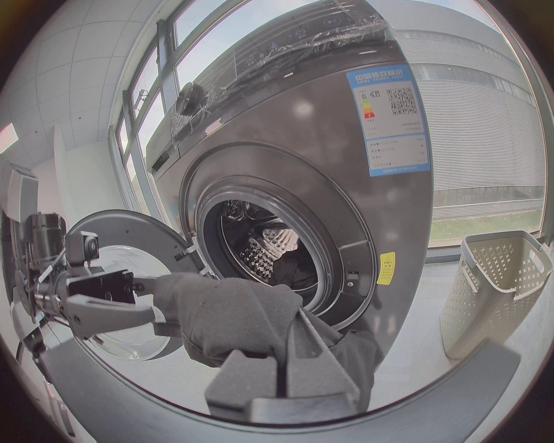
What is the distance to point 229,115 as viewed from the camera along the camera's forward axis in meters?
0.17

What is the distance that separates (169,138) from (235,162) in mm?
182

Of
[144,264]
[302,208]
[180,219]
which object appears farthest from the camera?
[180,219]

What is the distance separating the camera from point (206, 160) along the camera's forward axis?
0.24 metres

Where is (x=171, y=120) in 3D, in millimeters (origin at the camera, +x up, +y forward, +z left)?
(206, 231, 216)

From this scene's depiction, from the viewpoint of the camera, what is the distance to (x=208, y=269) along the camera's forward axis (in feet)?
1.34

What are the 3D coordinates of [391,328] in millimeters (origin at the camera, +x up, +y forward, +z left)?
(-201, 198, -214)

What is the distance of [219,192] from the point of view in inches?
10.04

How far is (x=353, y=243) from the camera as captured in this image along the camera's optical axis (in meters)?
0.18

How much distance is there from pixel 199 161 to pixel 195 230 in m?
0.19

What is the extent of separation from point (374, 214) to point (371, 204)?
13 mm

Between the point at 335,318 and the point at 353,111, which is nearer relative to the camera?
the point at 353,111

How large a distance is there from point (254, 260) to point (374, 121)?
476 millimetres

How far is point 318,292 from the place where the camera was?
0.803 ft

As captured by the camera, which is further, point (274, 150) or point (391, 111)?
point (274, 150)

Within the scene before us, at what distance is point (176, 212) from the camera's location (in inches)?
14.32

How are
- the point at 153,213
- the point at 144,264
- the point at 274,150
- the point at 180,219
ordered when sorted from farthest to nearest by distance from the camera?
the point at 153,213 > the point at 180,219 > the point at 144,264 > the point at 274,150

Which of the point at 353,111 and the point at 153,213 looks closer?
the point at 353,111

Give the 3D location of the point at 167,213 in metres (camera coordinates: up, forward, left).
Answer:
(0.025, 0.401, 0.341)

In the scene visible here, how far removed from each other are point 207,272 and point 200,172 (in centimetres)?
29.7

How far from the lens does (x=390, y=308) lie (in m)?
0.18

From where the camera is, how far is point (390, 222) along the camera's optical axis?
145mm

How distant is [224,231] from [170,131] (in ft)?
0.97
